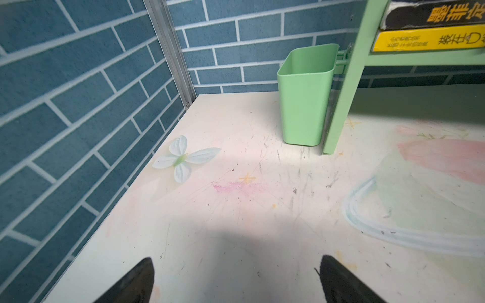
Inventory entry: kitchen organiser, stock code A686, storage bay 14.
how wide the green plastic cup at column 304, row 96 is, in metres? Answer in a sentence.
A gripper closing on the green plastic cup at column 304, row 96 needs an opening of about 0.06 m.

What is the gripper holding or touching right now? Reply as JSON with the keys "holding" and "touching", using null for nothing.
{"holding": null, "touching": null}

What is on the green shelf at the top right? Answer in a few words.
Yellow and black packages with printed writing

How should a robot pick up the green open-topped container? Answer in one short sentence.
Grip it gently by its sides and lift it clear of the upright beside it without squeezing hard.

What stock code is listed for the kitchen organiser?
A686

